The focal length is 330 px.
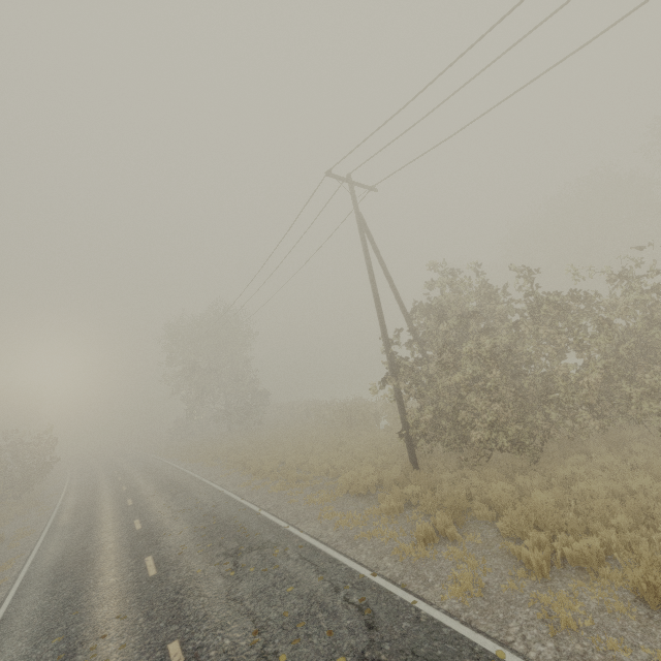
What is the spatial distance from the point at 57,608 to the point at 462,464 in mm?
12987

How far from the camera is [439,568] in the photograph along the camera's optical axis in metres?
6.94

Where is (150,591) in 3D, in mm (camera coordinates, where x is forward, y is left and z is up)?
(8336, 4546, -6578)

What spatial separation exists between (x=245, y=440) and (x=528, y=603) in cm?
2650

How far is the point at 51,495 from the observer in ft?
88.9

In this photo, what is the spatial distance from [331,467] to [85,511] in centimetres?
1417

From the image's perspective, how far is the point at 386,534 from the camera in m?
8.70

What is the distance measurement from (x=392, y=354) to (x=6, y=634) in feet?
44.2

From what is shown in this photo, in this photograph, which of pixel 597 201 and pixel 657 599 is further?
pixel 597 201

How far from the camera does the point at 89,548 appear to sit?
40.7 feet

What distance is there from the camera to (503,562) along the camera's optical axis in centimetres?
665

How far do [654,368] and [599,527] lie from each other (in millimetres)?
5039

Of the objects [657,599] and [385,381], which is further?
[385,381]

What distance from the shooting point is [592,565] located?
5910 millimetres

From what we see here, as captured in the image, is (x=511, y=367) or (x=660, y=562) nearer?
(x=660, y=562)

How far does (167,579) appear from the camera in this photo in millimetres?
8672

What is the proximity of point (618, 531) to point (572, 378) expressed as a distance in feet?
13.8

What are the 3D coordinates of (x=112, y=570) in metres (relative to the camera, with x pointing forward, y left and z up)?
(10.07, 6.66, -7.32)

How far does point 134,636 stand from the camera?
6.77m

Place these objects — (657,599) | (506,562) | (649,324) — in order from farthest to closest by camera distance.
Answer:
(649,324)
(506,562)
(657,599)

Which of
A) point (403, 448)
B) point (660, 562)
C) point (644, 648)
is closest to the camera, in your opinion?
point (644, 648)

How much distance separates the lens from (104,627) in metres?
7.34

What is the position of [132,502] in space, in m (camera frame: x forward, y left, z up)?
(17.48, 10.46, -9.10)
